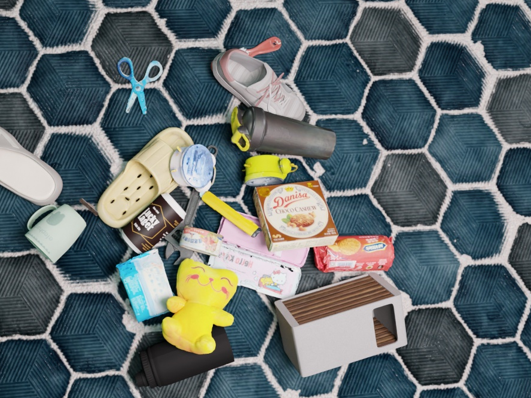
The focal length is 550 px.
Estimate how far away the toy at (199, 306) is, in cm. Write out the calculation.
Edges: (211, 267), (186, 351)
Physical size parallel to the image plane: about 17.6 cm
Size in pixels = sqrt((211 - 186)^2 + (351 - 267)^2) = 88 px
Depth = focal length * physical size / size in pixels = 550 * 17.6 / 88 = 110.0 cm
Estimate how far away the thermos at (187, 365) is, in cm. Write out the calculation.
Edges: (135, 376), (231, 348)
Physical size parallel to the image plane: about 20.5 cm
Size in pixels = sqrt((231 - 135)^2 + (376 - 348)^2) = 100 px
Depth = focal length * physical size / size in pixels = 550 * 20.5 / 100 = 112.8 cm
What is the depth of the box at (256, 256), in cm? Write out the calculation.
Edges: (209, 256), (297, 288)
Physical size parallel to the image plane: about 20.2 cm
Size in pixels = sqrt((297 - 209)^2 + (288 - 256)^2) = 94 px
Depth = focal length * physical size / size in pixels = 550 * 20.2 / 94 = 118.2 cm
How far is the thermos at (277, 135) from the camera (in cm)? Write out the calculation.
Edges: (231, 127), (336, 138)
Physical size parallel to the image plane: about 22.5 cm
Size in pixels = sqrt((336 - 231)^2 + (138 - 127)^2) = 106 px
Depth = focal length * physical size / size in pixels = 550 * 22.5 / 106 = 116.7 cm
